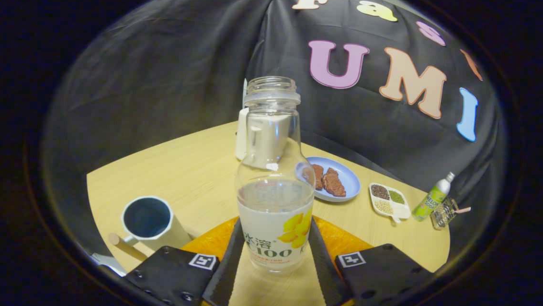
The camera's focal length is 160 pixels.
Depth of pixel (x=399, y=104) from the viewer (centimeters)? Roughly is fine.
Approx. 48 cm.
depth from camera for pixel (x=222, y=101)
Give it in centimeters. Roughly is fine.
Approx. 84 cm.
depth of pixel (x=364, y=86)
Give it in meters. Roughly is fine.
Approx. 0.56 m.
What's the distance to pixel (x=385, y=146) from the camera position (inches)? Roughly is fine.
Approx. 24 in.
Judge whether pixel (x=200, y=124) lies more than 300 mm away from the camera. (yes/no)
Yes.
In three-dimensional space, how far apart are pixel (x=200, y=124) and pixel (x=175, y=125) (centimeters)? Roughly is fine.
Approx. 16 cm.
